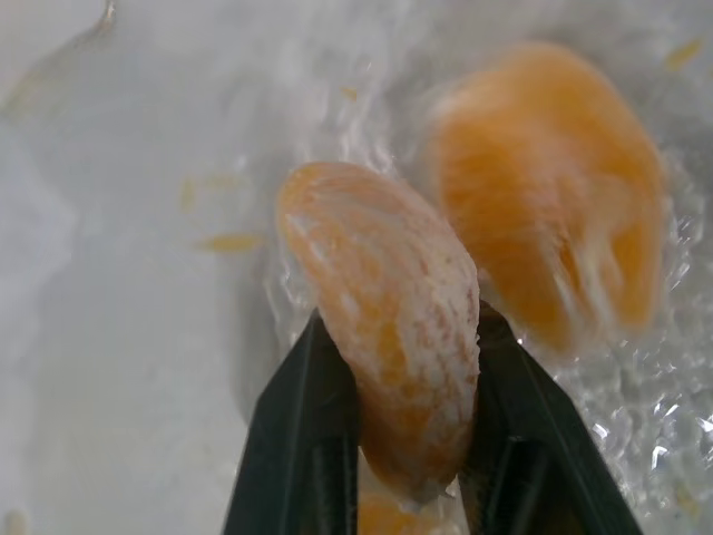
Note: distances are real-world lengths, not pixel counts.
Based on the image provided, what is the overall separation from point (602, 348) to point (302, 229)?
71mm

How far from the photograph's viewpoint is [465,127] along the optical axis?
0.288 feet

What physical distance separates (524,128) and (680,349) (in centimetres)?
6.4

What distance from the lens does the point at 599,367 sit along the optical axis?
0.101m

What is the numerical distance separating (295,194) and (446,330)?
31 millimetres

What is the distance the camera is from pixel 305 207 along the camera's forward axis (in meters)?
0.066

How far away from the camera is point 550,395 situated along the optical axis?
0.063m

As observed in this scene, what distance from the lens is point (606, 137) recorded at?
8.8cm

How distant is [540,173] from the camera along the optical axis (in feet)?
0.268

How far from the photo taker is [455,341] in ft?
0.200

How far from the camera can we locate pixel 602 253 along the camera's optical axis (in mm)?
84

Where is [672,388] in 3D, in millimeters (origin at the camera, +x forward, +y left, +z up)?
(99, -72, -27)

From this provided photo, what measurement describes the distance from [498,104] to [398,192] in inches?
1.39

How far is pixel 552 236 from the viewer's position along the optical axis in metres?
0.081

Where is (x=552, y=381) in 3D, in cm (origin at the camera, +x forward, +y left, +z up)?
(6.4, -2.9, -1.7)

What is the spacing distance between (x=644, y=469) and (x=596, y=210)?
64 millimetres

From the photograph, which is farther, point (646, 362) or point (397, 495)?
point (646, 362)

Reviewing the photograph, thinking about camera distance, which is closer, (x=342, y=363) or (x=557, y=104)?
(x=342, y=363)

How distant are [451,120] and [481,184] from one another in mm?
16

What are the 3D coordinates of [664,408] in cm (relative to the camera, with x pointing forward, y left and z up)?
(10.0, -7.0, -3.2)
